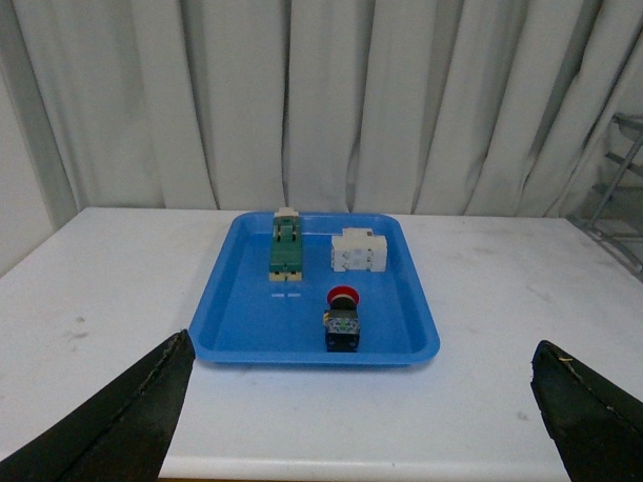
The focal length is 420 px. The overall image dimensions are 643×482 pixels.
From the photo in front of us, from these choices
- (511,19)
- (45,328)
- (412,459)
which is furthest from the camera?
(511,19)

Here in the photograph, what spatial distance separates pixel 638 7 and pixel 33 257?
89.2 centimetres

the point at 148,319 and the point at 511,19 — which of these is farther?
the point at 511,19

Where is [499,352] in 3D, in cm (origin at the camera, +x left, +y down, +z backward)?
(-19.5, 12.2, -45.8)

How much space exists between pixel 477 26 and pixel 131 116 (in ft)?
1.705

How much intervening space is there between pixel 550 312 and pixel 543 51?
35.4 centimetres

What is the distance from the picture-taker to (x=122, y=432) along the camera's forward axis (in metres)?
0.071

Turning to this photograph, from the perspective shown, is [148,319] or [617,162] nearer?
[148,319]

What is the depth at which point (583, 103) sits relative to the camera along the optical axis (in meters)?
0.622

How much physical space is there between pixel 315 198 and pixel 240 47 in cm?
25.7

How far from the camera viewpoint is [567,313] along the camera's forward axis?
0.521 meters

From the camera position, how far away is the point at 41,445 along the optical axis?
63 millimetres

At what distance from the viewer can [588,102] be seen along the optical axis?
0.621 m

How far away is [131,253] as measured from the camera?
0.618 m

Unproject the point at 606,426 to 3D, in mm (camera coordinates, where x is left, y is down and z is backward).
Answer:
(-52, 34, -76)

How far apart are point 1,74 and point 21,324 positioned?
34.5 cm

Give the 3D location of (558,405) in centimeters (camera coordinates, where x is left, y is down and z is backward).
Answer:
(-5.1, 3.5, -8.9)

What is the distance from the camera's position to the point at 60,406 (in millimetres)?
382

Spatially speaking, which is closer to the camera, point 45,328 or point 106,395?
point 106,395

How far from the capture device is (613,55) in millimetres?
582

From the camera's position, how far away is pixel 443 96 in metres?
0.620

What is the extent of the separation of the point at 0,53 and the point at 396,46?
53.5cm

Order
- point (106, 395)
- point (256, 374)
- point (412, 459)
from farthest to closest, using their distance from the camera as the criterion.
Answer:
point (256, 374) > point (412, 459) > point (106, 395)
